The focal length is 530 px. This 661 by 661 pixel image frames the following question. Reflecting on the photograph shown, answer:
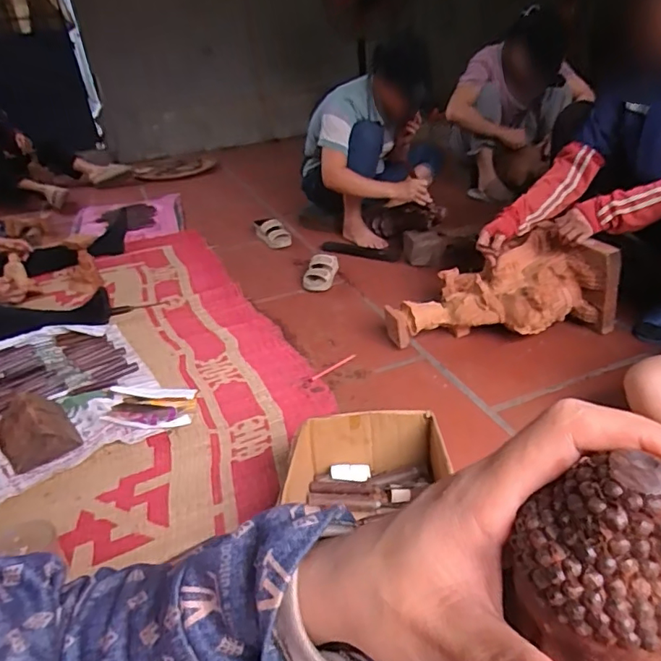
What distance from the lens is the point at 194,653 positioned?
8.86 inches

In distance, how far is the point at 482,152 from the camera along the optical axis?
2.049 m

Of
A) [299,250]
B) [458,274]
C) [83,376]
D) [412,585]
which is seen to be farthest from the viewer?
[299,250]

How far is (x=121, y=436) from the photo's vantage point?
42.63 inches

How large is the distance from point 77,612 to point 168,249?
1754 mm

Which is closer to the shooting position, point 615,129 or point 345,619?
point 345,619

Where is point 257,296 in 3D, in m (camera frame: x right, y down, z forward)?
(-0.224, -0.106, 1.621)

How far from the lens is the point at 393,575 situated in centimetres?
17.5

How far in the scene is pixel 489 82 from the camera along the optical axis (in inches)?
75.34

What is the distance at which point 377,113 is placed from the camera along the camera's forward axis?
1.630 metres

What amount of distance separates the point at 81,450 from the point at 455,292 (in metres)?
0.951

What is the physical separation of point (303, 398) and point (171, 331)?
1.624 ft

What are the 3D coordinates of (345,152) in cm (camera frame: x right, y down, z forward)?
(4.6, -55.7, 164.7)

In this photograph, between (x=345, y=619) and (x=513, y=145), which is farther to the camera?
(x=513, y=145)

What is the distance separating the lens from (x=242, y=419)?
1.130 meters

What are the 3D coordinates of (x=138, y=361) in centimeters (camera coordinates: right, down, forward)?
(-47.9, 7.9, 131.1)

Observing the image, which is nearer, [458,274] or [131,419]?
[131,419]

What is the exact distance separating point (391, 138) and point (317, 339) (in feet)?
2.596

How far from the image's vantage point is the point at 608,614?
0.131 metres

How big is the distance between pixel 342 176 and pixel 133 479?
3.666ft

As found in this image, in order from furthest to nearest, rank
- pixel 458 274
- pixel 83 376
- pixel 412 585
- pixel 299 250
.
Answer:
pixel 299 250, pixel 458 274, pixel 83 376, pixel 412 585

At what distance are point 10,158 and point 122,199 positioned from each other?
495mm

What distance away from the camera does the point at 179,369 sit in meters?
1.311
